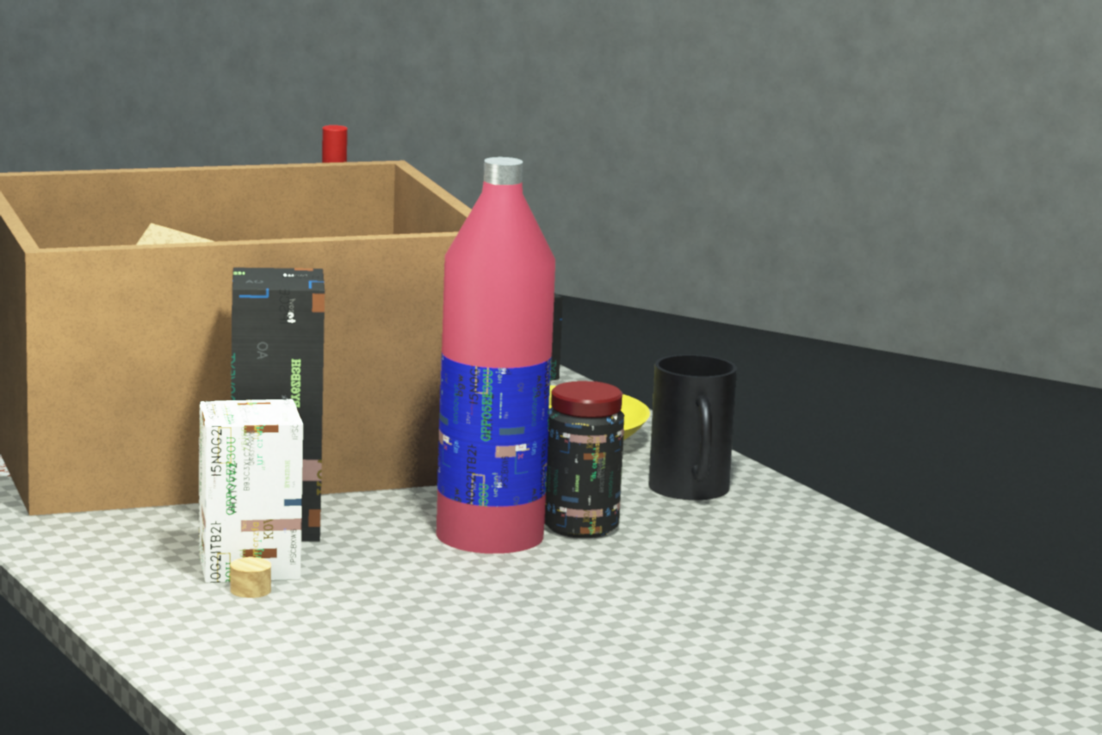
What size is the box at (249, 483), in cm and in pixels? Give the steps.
Physical span ~ 12.0 cm
Edge pixels: (249, 556), (251, 401)
Span in the image = sqrt((251 - 249)**2 + (556 - 401)**2) = 155 px
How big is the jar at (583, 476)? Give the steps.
Physical span ~ 12.8 cm
Edge pixels: (580, 538), (588, 381)
Span in the image = sqrt((588 - 580)**2 + (538 - 381)**2) = 157 px
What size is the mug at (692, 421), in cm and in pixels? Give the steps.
Physical span ~ 12.9 cm
Edge pixels: (688, 499), (696, 354)
Span in the image = sqrt((696 - 688)**2 + (499 - 354)**2) = 145 px
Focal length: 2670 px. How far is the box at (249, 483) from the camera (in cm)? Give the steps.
Depth = focal length * physical span / span in the image = 2670 * 12.0 / 155 = 206.7 cm
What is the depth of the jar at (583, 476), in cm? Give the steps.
Depth = focal length * physical span / span in the image = 2670 * 12.8 / 157 = 217.7 cm
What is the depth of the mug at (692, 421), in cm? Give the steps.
Depth = focal length * physical span / span in the image = 2670 * 12.9 / 145 = 237.5 cm
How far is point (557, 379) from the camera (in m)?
2.613
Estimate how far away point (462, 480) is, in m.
2.123
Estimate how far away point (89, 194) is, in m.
2.410
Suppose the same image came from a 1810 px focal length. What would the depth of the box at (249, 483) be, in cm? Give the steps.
Depth = focal length * physical span / span in the image = 1810 * 12.0 / 155 = 140.1 cm
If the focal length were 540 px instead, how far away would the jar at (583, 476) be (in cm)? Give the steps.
Depth = focal length * physical span / span in the image = 540 * 12.8 / 157 = 44.0 cm
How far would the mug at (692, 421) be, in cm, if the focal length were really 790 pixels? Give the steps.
Depth = focal length * physical span / span in the image = 790 * 12.9 / 145 = 70.3 cm
